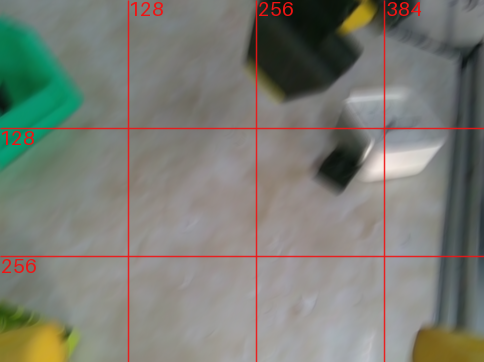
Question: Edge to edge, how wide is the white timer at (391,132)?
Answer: Roughly 4.1 in.

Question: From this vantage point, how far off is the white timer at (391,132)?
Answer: Roughly 13.8 in.

